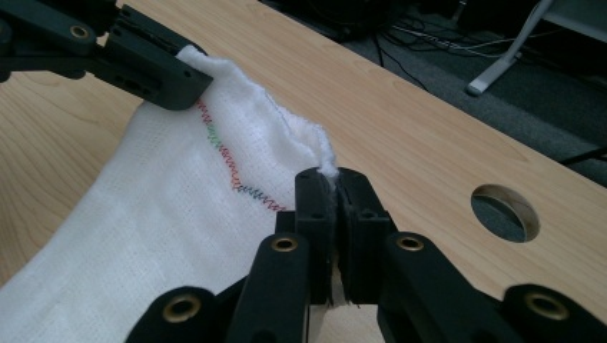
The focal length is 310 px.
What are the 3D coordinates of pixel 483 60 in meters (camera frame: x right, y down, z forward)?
(0.924, -0.571, 1.575)

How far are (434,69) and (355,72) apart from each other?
4.485 ft

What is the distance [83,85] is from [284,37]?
0.200m

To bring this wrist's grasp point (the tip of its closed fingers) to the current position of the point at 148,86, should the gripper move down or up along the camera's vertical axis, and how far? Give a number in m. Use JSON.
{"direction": "up", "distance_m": 0.041}

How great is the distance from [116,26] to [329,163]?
9.1cm

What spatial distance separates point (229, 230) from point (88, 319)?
0.263ft

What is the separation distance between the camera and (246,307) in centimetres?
5.2

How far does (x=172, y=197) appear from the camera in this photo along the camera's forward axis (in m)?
0.132

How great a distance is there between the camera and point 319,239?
0.075 m

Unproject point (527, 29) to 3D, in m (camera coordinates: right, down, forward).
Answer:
(1.024, -0.651, 1.399)

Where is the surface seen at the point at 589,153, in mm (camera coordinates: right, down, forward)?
(878, -57, 944)

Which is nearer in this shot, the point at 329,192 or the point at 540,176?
the point at 329,192

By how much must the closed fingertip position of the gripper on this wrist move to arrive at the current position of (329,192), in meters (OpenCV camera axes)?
(-0.001, -0.002, -0.018)

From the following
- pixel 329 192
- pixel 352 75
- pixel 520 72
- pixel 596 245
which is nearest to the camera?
pixel 329 192

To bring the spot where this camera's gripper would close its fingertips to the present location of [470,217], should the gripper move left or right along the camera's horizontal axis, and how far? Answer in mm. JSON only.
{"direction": "right", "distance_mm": 112}

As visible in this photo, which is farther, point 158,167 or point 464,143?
point 464,143

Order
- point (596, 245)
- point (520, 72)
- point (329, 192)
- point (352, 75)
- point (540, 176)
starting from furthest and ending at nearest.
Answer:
point (520, 72) > point (352, 75) > point (540, 176) > point (596, 245) > point (329, 192)

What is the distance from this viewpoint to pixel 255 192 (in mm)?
110

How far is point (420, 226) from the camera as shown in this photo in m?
0.215

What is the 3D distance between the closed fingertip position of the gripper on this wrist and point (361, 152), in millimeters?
147

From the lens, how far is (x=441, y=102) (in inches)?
11.82

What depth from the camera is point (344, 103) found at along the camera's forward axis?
28.6cm

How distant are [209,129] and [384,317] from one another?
9.2 centimetres

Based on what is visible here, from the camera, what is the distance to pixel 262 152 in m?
0.115

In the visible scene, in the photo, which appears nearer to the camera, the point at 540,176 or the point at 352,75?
the point at 540,176

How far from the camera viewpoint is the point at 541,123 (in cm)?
131.6

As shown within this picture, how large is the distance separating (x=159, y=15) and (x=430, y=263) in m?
0.395
